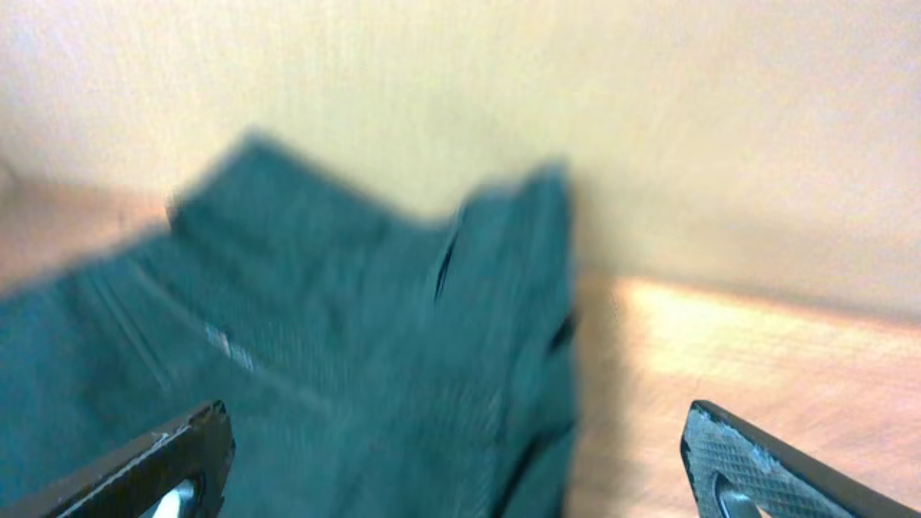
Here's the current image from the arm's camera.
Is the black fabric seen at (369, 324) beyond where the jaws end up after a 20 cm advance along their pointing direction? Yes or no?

no

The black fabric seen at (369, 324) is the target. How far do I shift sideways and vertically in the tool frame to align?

left 3.9 cm, down 4.0 cm

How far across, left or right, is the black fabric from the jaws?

left 3.9 cm

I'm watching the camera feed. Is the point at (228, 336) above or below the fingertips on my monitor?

above

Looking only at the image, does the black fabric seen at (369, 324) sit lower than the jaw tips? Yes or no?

no

